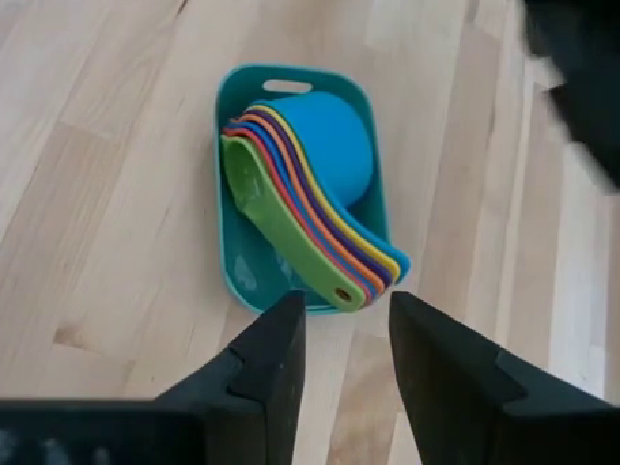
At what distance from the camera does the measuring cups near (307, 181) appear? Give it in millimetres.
Estimated at 241 mm.
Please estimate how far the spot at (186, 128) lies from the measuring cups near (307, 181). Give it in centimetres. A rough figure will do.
approx 12 cm
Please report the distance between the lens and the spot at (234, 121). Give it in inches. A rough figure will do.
That's 11 in.
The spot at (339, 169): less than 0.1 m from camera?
No.
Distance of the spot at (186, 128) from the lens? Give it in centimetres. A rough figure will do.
About 31 cm.
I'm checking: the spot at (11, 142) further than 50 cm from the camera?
No.
